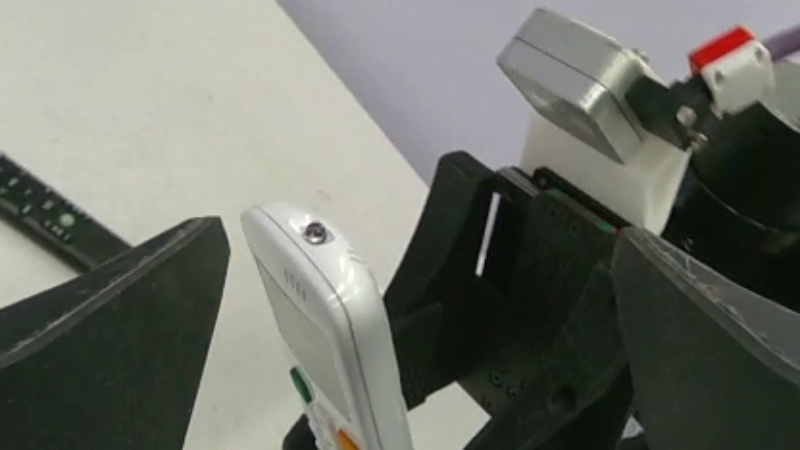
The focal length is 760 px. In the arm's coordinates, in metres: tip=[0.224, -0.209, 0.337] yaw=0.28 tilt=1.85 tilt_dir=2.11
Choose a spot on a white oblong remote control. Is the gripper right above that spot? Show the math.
White oblong remote control: at (324, 297)
Where the gripper would land: below the picture
Gap right in the picture ≈ -0.001 m
Gap up in the picture ≈ 0.010 m
Picture right, in the arm's axes = (cos(yaw), sin(yaw)) = (cos(0.28), sin(0.28)) = (0.961, 0.276)
Picture up, in the arm's axes = (-sin(yaw), cos(yaw)) = (-0.276, 0.961)
Move = gap right · picture right + gap up · picture up = -0.001 · (0.961, 0.276) + 0.010 · (-0.276, 0.961) = (-0.004, 0.009) m
New position = tip + move = (0.224, -0.209) + (-0.004, 0.009) = (0.220, -0.200) m
Distance to move = √((-0.004)² + 0.009²) = 0.010 m
Lined up (within 0.02 m)? 0.010 < 0.02, so yes
